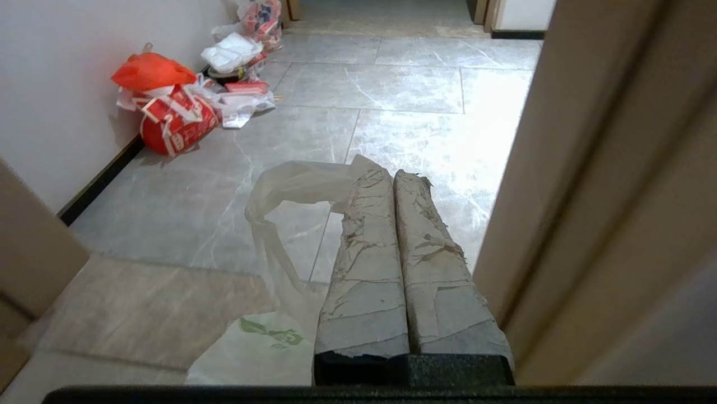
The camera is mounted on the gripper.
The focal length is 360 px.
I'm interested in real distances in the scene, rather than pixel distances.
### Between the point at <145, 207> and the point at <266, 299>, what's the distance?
54.6 centimetres

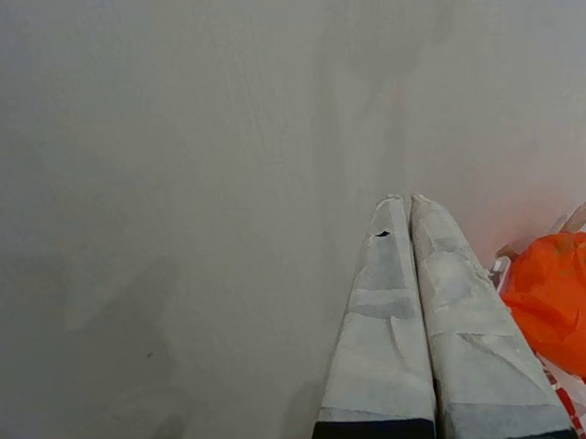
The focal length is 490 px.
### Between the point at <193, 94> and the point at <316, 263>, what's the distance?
20.5 centimetres

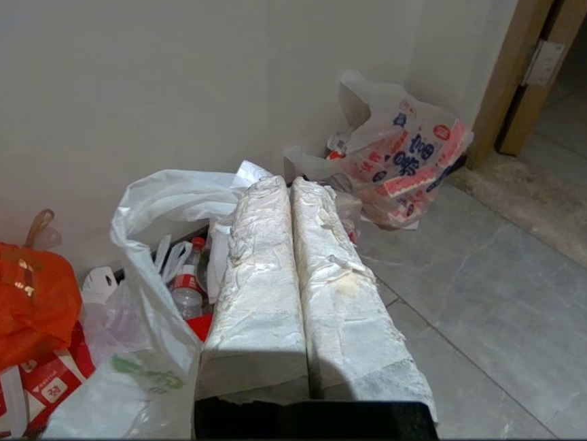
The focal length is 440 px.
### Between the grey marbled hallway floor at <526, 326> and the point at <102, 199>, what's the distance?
83.6 centimetres

